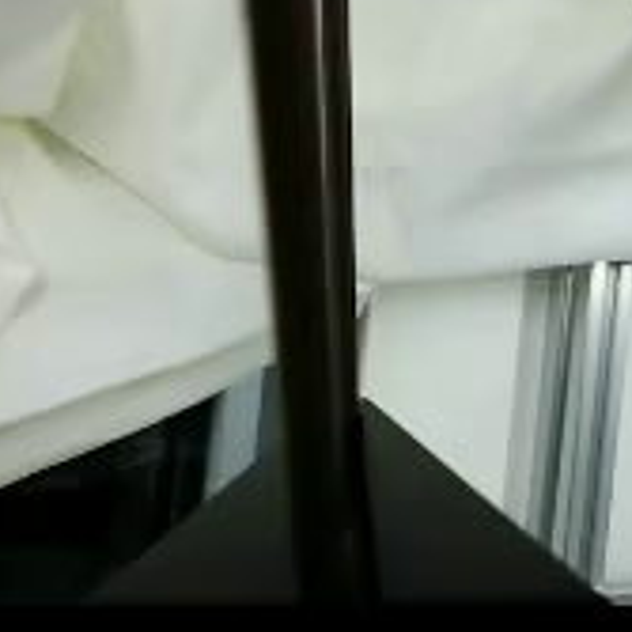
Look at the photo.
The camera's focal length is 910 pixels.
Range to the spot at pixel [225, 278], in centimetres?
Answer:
24.7
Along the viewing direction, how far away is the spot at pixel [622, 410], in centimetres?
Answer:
32.8
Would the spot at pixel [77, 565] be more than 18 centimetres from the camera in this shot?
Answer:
yes
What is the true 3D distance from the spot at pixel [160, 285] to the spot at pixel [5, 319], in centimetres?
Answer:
4.0
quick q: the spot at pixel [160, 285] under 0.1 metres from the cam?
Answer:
no
